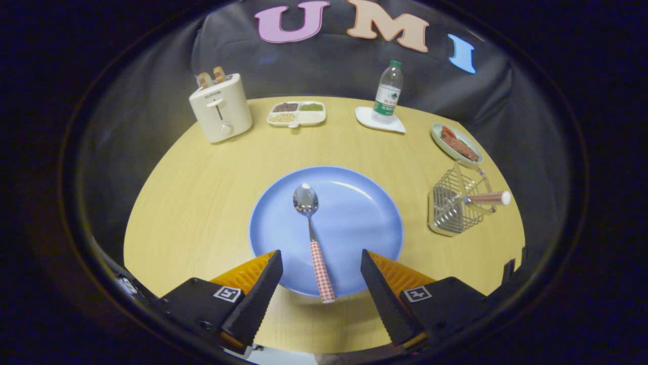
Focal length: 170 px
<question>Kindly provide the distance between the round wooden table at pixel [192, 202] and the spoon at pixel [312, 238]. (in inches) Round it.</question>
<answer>It's about 10 inches.</answer>
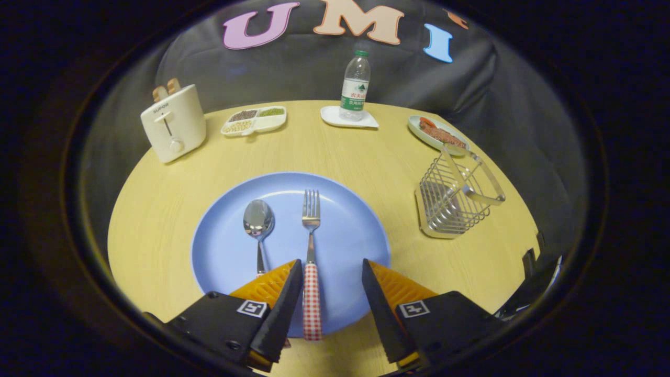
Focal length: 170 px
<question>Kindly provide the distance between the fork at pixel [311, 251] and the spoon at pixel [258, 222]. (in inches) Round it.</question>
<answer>It's about 3 inches.</answer>
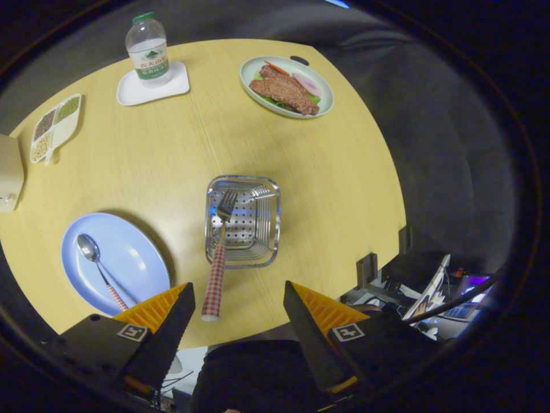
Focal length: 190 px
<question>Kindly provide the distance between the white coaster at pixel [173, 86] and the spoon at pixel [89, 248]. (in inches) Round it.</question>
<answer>It's about 14 inches.</answer>
